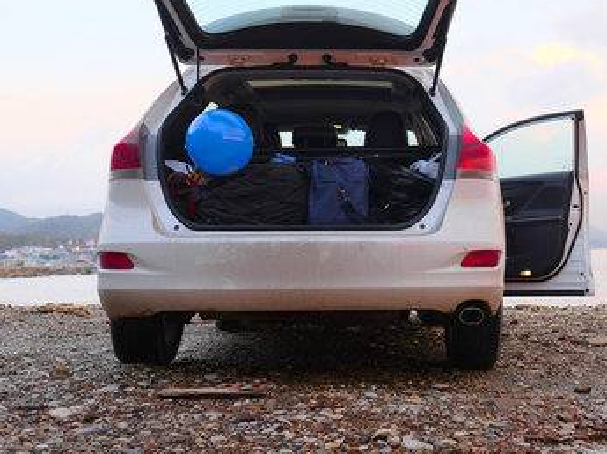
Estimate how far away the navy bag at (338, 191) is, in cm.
377.5
